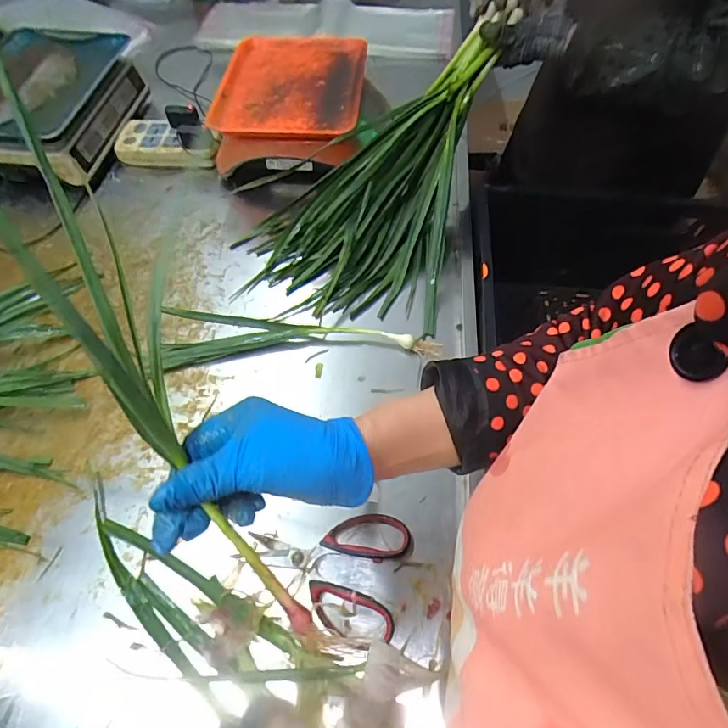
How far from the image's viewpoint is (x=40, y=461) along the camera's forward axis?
22.60 inches

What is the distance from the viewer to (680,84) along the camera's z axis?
2.052 feet

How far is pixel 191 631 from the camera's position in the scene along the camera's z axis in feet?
1.54

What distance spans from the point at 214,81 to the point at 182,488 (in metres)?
1.18

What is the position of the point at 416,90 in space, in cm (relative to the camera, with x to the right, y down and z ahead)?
(12.1, -63.6, 111.2)

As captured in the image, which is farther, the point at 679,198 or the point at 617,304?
the point at 679,198

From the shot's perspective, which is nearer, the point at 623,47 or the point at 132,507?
the point at 132,507

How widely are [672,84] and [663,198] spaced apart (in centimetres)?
20.2

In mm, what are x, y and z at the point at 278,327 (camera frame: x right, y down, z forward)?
(-117, -50, 658)

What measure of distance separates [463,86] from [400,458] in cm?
61.1

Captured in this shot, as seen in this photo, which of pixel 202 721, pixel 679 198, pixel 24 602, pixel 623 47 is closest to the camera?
pixel 202 721

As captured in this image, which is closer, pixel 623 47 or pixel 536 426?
pixel 536 426

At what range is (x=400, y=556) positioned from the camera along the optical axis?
0.51m

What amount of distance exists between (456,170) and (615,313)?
0.50 metres

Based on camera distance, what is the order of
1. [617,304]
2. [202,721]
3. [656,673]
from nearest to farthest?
[656,673]
[617,304]
[202,721]

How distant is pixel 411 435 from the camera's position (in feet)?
1.07

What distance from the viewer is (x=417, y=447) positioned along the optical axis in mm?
328

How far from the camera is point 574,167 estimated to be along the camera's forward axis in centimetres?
81.6

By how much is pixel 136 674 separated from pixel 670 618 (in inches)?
19.38

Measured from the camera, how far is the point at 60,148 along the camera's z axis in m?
0.75

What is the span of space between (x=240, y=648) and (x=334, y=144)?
677 mm

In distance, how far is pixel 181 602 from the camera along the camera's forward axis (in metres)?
0.48

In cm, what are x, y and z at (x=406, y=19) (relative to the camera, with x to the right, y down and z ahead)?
(10.1, -82.7, 115.0)
